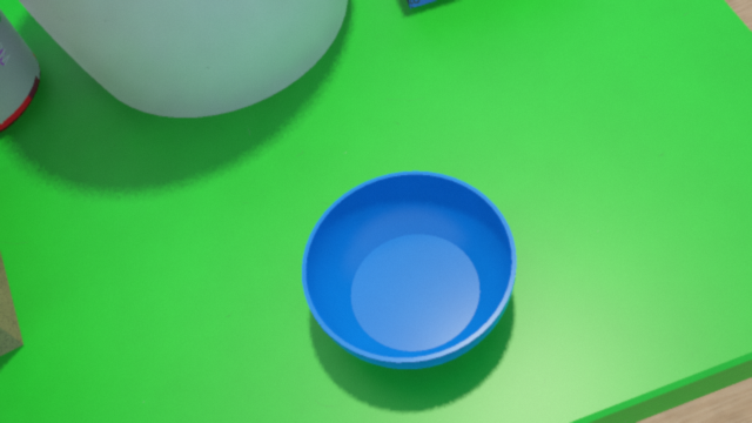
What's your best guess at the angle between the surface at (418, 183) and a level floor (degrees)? Approximately 81°
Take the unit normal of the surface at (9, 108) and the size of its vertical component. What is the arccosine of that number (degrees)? Approximately 90°
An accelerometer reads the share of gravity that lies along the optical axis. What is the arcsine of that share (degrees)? Approximately 57°
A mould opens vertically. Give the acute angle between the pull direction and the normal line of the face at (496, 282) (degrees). Approximately 53°
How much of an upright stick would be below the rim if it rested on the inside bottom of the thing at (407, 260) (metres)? Approximately 0.026 m
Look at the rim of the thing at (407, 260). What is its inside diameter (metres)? Approximately 0.079 m
